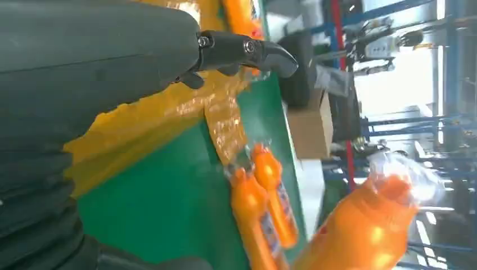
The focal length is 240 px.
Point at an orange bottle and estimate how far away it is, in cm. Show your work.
Pixel: (267, 164)
Edges: (261, 144), (288, 248)
Size in pixels = √((288 − 261)² + (248 − 144)²) = 107 px
Actual size ≈ 25.8 cm
Depth = focal length × actual size ÷ size in pixels = 240 × 25.8 ÷ 107 = 57.9 cm
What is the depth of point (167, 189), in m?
0.342
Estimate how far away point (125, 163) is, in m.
0.285
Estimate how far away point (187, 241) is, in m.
0.369
